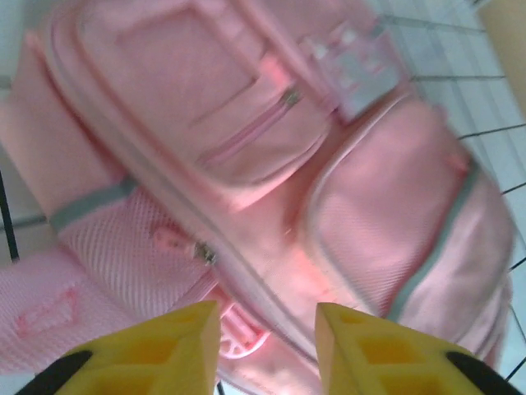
Q: In the camera image, which side of the hand is the pink plastic buckle at (233, 333) on: right or left?
A: Left.
Q: Does the gripper move away from the bag at (246, 147) when it travels right?
A: Yep.
Q: The bag at (246, 147) remains still. In the picture, must the pink plastic buckle at (233, 333) travel down or up to get to it?
A: Up.
